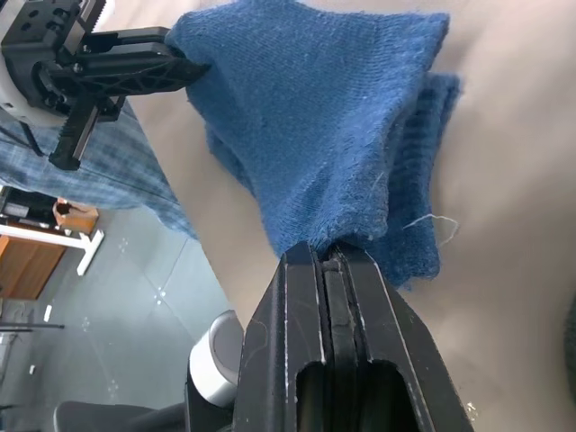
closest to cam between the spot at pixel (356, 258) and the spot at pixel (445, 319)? spot at pixel (356, 258)
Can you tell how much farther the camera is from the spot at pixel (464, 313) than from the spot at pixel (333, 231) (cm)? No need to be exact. 4
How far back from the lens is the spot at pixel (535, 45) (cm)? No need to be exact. 14
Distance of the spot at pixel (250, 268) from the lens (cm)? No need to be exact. 17
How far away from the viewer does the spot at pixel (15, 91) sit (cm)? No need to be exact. 19
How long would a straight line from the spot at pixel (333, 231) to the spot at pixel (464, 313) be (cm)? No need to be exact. 7
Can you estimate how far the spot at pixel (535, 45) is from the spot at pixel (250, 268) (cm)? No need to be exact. 15
